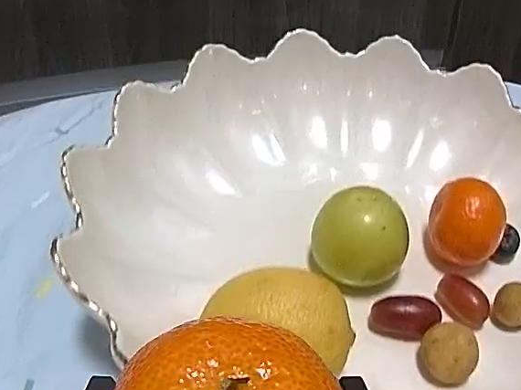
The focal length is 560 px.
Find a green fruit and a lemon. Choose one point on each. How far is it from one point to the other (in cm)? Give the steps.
Green fruit: pixel (360, 230), depth ≈ 25.1 cm
Lemon: pixel (304, 304), depth ≈ 20.3 cm
Difference across the image ≈ 4.3 cm
Depth difference = 25.1 - 20.3 = 4.8 cm
Distance = sqrt(difference across the image^2 + depth difference^2) = sqrt(4.3^2 + 4.8^2) = 6.4 cm
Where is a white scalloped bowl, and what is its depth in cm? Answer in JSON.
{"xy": [213, 173], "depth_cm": 32.0}
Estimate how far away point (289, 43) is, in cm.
33.6
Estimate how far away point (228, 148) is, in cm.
32.5
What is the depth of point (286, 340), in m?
0.102
